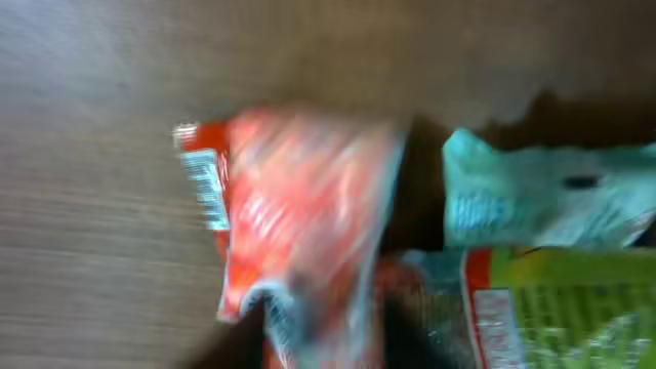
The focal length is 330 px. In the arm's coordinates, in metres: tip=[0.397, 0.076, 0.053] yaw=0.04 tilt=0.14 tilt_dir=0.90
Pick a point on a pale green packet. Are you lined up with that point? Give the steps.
Pale green packet: pixel (568, 196)
Where the gripper would land: (312, 218)
Offset right in the picture ≈ 0.084 m
Offset up in the picture ≈ 0.025 m
Picture right, in the arm's axes = (cos(yaw), sin(yaw)) = (cos(0.04), sin(0.04)) = (0.999, 0.040)
Picture up, in the arm's axes = (-sin(yaw), cos(yaw)) = (-0.040, 0.999)
Move = offset right · picture right + offset up · picture up = 0.084 · (0.999, 0.040) + 0.025 · (-0.040, 0.999) = (0.083, 0.028) m
New position = tip + move = (0.397, 0.076) + (0.083, 0.028) = (0.480, 0.104) m
Length of the move = √(0.083² + 0.028²) = 0.088 m
Lined up (within 0.02 m)? 0.088 ≥ 0.02, so no
